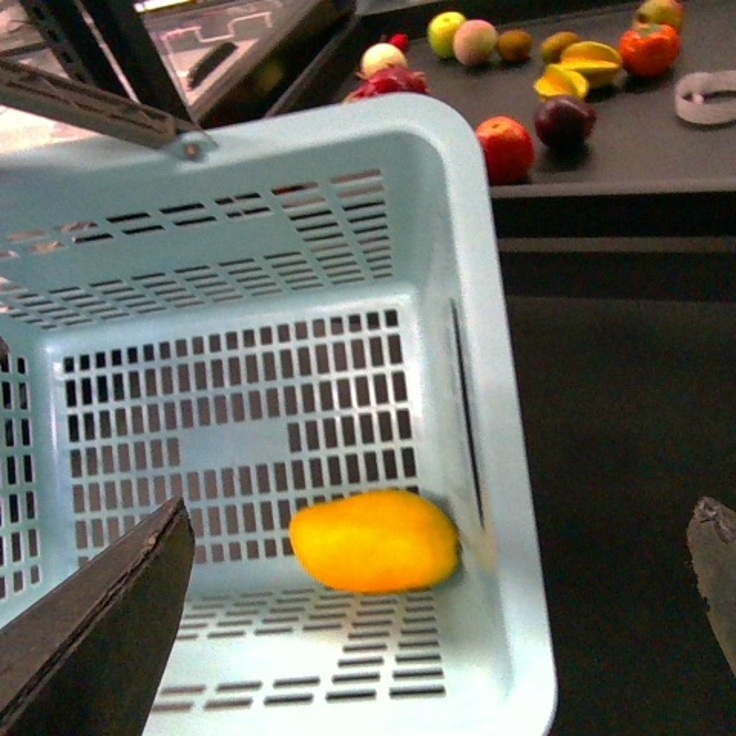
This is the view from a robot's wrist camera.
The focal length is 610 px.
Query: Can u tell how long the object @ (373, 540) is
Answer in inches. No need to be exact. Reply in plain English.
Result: 4 inches end to end.
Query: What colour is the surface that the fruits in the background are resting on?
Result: Dark grey or black
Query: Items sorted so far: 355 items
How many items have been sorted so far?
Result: 355 items
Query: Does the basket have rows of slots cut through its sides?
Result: Yes, it does
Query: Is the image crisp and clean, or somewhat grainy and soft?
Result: Somewhat grainy and soft
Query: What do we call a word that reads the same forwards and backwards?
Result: A word that reads the same in both directions is called a palindrome.
